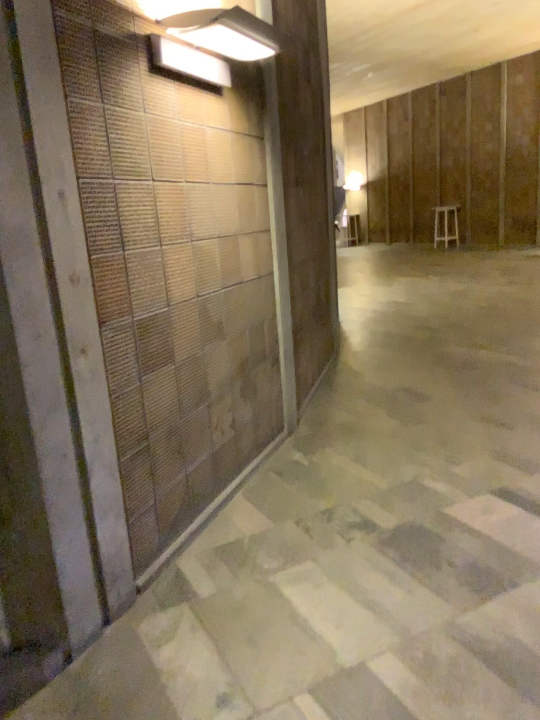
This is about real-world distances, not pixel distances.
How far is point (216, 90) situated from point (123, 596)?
2294mm

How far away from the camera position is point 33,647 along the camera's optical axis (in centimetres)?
194

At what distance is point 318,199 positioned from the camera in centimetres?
493

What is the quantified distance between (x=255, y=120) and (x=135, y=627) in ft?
8.62

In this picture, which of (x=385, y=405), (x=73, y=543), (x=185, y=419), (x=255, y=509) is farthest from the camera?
(x=385, y=405)

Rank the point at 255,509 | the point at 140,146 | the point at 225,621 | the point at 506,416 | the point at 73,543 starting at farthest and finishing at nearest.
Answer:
the point at 506,416 → the point at 255,509 → the point at 140,146 → the point at 225,621 → the point at 73,543

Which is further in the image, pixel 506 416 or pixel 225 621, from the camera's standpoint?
pixel 506 416

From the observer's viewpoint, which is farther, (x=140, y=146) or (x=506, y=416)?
(x=506, y=416)

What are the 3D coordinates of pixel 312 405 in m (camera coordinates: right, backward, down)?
(0.33, -4.45, 0.40)

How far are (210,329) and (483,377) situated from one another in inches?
111

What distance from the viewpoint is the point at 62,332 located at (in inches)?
74.3

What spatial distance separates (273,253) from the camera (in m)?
3.55

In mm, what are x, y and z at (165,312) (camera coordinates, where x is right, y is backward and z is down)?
(-429, -2455, -166)

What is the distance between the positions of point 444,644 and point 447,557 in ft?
1.74

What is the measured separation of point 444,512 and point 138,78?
2295mm

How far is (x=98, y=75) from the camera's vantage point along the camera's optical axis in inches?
79.6

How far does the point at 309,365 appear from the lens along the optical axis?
465 centimetres

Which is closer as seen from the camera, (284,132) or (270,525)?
(270,525)

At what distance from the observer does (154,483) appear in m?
2.41

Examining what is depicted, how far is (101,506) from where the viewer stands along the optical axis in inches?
81.5

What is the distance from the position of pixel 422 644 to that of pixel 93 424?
1.32 m

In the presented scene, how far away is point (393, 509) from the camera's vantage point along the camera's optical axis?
2838 millimetres

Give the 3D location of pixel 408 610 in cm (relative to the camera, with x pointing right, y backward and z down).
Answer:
(50, -212, 93)
